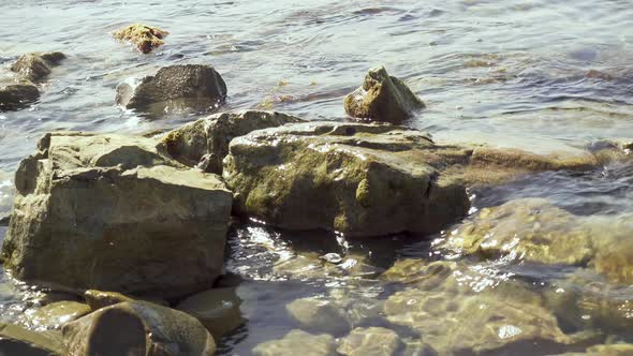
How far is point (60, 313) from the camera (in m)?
4.793
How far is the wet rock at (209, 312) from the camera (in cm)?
486.3
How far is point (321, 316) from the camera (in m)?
4.727
